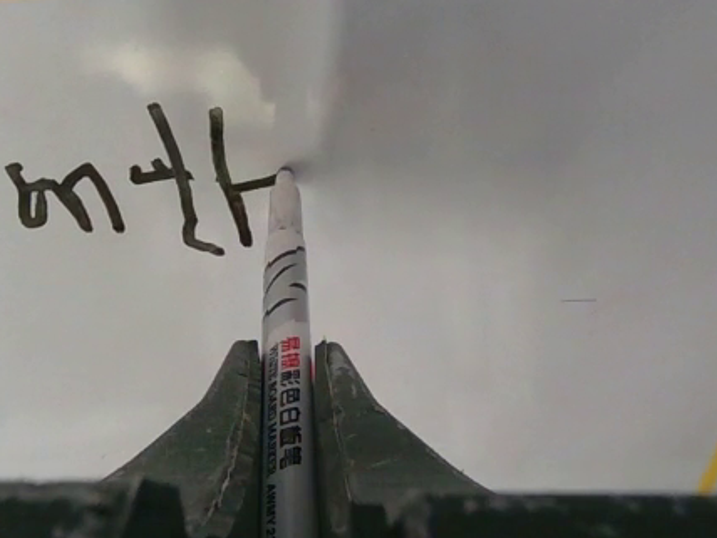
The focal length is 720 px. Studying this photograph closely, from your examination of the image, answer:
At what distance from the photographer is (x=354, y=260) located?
0.217 meters

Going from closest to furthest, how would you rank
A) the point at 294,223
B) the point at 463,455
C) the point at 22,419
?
the point at 294,223, the point at 22,419, the point at 463,455

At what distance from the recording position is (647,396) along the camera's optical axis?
26.1cm

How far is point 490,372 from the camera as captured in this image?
250mm

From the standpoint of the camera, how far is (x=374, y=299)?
0.227m

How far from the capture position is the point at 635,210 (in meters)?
0.211

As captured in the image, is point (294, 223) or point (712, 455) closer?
point (294, 223)

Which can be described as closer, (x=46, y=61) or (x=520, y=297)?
(x=46, y=61)

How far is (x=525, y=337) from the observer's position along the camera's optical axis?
24.0cm

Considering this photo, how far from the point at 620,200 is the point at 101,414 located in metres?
0.187

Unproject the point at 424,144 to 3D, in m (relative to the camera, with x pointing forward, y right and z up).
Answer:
(0.194, 0.017, 0.033)

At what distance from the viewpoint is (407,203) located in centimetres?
20.5

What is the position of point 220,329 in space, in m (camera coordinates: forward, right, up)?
(0.231, -0.045, -0.020)

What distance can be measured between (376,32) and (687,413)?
0.181 metres

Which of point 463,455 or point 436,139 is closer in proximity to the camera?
point 436,139

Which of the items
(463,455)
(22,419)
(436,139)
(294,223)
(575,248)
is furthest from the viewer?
(463,455)

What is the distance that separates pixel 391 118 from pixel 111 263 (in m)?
0.094

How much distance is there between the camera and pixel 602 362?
0.249 metres

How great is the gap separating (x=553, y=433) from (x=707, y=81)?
0.448ft

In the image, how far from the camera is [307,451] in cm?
8.8

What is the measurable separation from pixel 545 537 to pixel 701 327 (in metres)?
0.231

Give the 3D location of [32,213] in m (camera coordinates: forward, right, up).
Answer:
(0.200, -0.094, 0.016)

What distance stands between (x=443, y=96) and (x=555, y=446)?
0.152 metres
